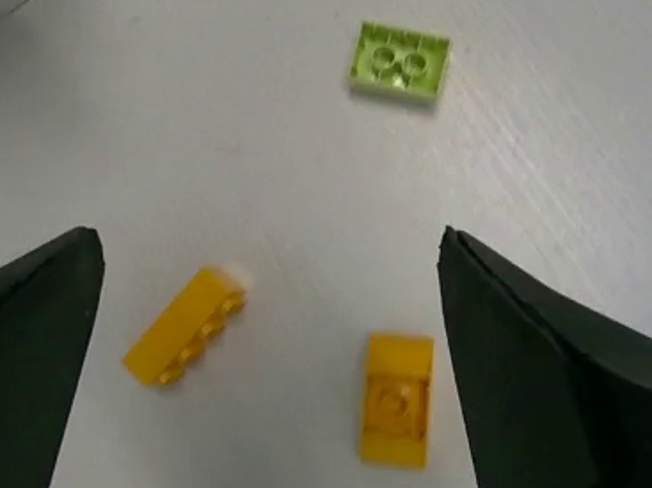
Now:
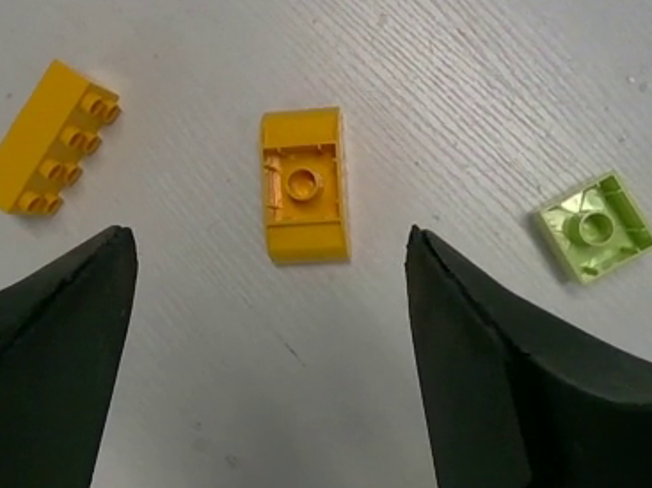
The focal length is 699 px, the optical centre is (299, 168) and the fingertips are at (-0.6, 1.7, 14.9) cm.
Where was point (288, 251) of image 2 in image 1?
[374, 453]
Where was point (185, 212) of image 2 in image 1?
[289, 399]
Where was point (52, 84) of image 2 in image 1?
[200, 286]
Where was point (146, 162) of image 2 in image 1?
[261, 351]
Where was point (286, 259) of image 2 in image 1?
[372, 459]
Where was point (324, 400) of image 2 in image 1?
out of view
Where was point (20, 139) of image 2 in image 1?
[166, 327]
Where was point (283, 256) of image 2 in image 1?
[369, 456]
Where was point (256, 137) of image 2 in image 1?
[360, 350]
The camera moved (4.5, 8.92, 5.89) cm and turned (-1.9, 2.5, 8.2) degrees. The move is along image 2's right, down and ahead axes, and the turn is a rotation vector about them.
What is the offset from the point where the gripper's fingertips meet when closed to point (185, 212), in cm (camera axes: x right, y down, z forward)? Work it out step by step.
Match in image 1: (289, 399)
Lens distortion: small
Without the rotation = (289, 399) rotated by (1.9, -2.5, -8.2) degrees = (290, 375)
Parallax in y = 375 − 212 = 163 px
Pixels from centre = 375 − 168 = 207 px
Depth = (focal length × move down − pixels from centre × move ahead) ÷ parallax = (699 × 8.92 − 207 × 5.89) ÷ 163 = (6235.08 − 1219.23) ÷ 163 = 5015.85 ÷ 163 = 30.8 cm
Right of the camera = (x − centre x) × depth ÷ focal length = (185 − 299) × 30.8 ÷ 699 = -5.0 cm
Down from the camera = (y − centre y) × depth ÷ focal length = (212 − 168) × 30.8 ÷ 699 = 1.9 cm
Offset = (right, down, depth) − fingertips = (-5.0, 1.9, 30.8) − (-0.6, 1.7, 14.9) = (-4.4, 0.2, 15.9) cm
Would closing now pinch that exact spot? no
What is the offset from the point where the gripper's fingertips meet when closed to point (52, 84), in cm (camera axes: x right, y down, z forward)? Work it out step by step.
Match in image 1: (200, 286)
Lens distortion: small
Without the rotation = (200, 286) rotated by (1.9, -2.5, -8.2) degrees = (186, 278)
Parallax in y = 278 − 84 = 194 px
Pixels from centre = 278 − 168 = 110 px
Depth = (focal length × move down − pixels from centre × move ahead) ÷ parallax = (699 × 8.92 − 110 × 5.89) ÷ 194 = (6235.08 − 647.9) ÷ 194 = 5587.18 ÷ 194 = 28.8 cm
Right of the camera = (x − centre x) × depth ÷ focal length = (52 − 299) × 28.8 ÷ 699 = -10.2 cm
Down from the camera = (y − centre y) × depth ÷ focal length = (84 − 168) × 28.8 ÷ 699 = -3.5 cm
Offset = (right, down, depth) − fingertips = (-10.2, -3.5, 28.8) − (-0.6, 1.7, 14.9) = (-9.6, -5.2, 13.9) cm
Would closing now pinch that exact spot? no
